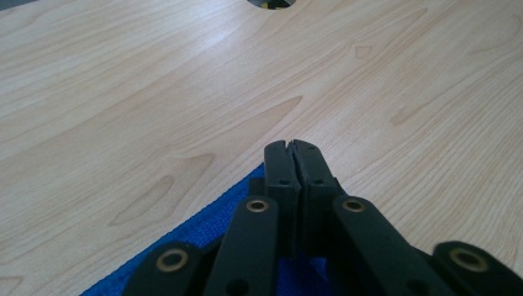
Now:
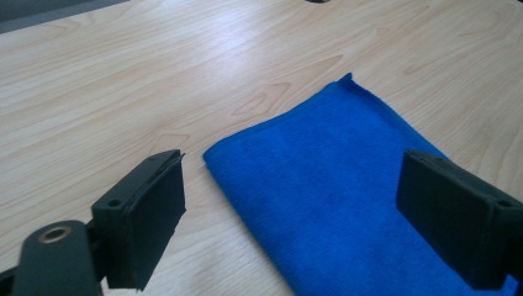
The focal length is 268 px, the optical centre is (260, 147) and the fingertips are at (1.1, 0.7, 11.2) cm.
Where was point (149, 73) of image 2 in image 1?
out of view
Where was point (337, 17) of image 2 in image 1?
[299, 32]
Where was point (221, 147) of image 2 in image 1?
out of view
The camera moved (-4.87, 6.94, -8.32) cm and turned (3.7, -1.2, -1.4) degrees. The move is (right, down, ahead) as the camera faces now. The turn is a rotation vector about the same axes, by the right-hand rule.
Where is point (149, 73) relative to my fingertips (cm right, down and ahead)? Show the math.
Same point in image 1: out of view, so can't triangulate
Depth ≈ 22.6 cm
Right of the camera = (x - centre x) * depth / focal length = (149 - 260) * 22.6 / 268 = -9.4 cm
Down from the camera = (y - centre y) * depth / focal length = (73 - 147) * 22.6 / 268 = -6.2 cm
From the fingertips = (right, down, depth) - fingertips = (-9.4, -6.2, 22.6) - (1.1, 0.7, 11.2) = (-10.5, -6.9, 11.4) cm
Between the fingers? no
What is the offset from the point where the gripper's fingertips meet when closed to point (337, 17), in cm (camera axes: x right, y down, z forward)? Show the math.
Same point in image 1: (299, 32)
Lens distortion: small
Without the rotation = (299, 32) rotated by (-3.7, 1.2, 1.4) degrees = (306, 53)
Disparity in y = 53 - 17 = 36 px
Pixels from centre = 53 - 147 = -94 px
Depth = (focal length * move down - pixels from centre * move ahead) / disparity = (268 * 6.94 - (-94) * (-8.32)) / 36 = (1859.92 - 782.08) / 36 = 1077.84 / 36 = 29.9 cm
Right of the camera = (x - centre x) * depth / focal length = (337 - 260) * 29.9 / 268 = 8.6 cm
Down from the camera = (y - centre y) * depth / focal length = (17 - 147) * 29.9 / 268 = -14.5 cm
From the fingertips = (right, down, depth) - fingertips = (8.6, -14.5, 29.9) - (1.1, 0.7, 11.2) = (7.5, -15.2, 18.7) cm
Between the fingers? no
